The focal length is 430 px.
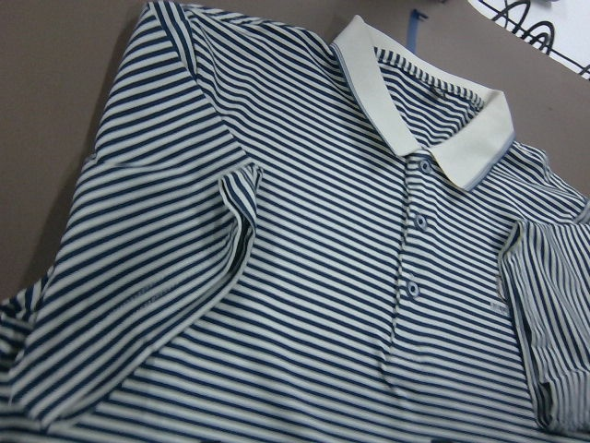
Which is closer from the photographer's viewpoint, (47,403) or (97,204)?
(47,403)

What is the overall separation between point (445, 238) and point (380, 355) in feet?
0.35

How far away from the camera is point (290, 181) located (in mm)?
275

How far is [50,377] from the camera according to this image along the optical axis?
174mm

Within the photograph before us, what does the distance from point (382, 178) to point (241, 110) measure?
11.1 cm

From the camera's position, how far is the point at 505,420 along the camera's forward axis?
0.29 metres

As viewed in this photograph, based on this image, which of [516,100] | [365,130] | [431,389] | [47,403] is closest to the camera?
[47,403]

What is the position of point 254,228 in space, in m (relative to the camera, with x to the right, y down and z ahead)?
(-0.021, 0.002, 0.224)

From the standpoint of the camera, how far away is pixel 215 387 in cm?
21.6

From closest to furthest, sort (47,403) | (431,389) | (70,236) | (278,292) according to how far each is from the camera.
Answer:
1. (47,403)
2. (70,236)
3. (278,292)
4. (431,389)

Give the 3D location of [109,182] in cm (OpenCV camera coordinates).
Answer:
(-9.2, -2.1, 21.1)

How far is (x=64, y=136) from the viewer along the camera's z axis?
22.2cm

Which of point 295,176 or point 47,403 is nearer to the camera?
point 47,403

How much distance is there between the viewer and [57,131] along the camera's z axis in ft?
0.72

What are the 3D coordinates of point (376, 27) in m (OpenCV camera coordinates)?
(0.068, -0.166, 0.361)

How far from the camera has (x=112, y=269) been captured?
0.20 meters

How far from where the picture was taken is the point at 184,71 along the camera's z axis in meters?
0.25

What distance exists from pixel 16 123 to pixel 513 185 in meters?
0.36

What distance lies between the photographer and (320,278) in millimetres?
263

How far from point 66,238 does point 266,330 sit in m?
0.11

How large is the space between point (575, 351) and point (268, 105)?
29.8 centimetres

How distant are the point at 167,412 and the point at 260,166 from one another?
146 millimetres

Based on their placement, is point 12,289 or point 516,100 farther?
point 516,100
